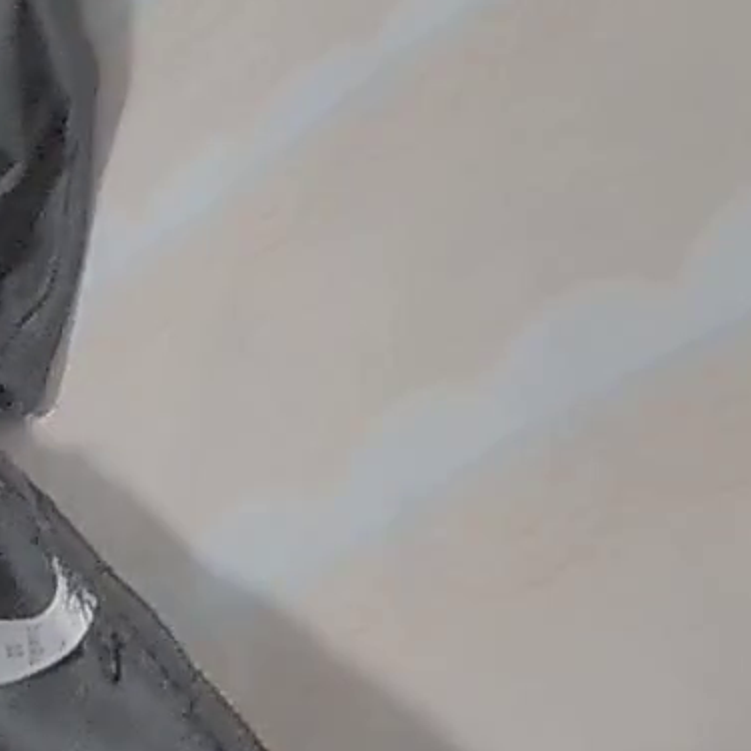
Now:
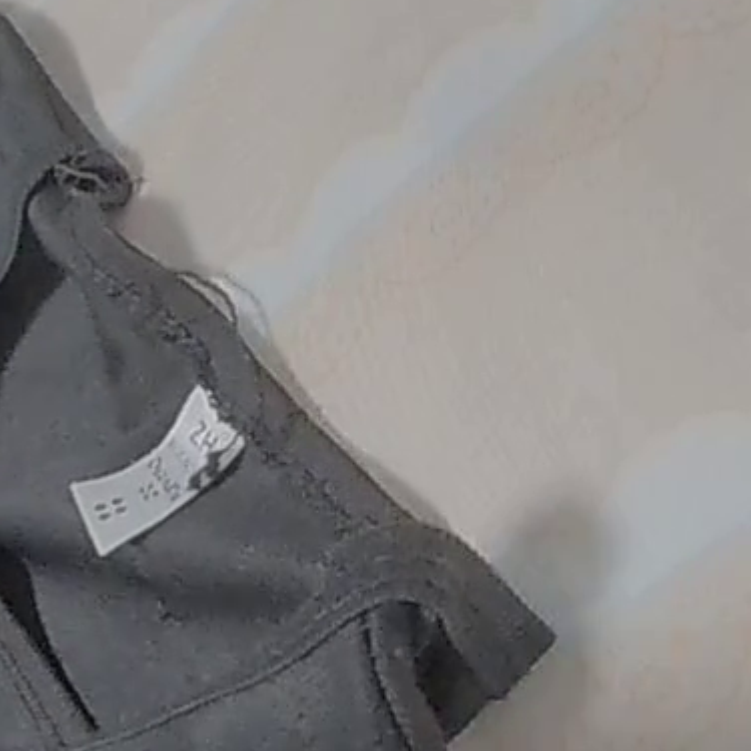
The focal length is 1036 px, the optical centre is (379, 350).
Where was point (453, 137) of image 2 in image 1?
[555, 416]
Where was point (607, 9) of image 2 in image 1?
out of view
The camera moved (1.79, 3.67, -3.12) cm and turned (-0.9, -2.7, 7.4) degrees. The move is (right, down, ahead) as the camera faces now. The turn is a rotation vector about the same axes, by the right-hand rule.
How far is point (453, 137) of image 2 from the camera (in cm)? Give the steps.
In image 1: (555, 416)
Lens distortion: small
With the camera's turn undone = (555, 416) rotated by (0.9, 2.7, -7.4) degrees = (611, 374)
Shift in y = 374 − 137 = 237 px
Pixels from centre = 374 − 350 = 24 px
Depth = (focal length × move down − pixels from centre × move ahead) / shift = (1036 × 3.67 − 24 × (-3.12)) / 237 = (3802.12 − (-74.88)) / 237 = 3877 / 237 = 16.4 cm
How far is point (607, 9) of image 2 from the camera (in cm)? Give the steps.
In image 1: out of view, so can't triangulate
Depth ≈ 15.0 cm
